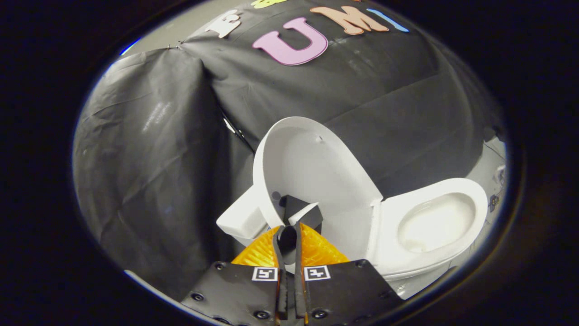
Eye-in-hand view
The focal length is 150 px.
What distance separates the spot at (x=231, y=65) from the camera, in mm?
494mm.
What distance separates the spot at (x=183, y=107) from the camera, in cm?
38.4cm.
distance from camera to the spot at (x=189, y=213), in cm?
33.2cm.
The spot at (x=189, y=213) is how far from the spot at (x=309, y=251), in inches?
15.8in.
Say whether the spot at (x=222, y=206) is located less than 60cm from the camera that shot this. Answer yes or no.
Yes.
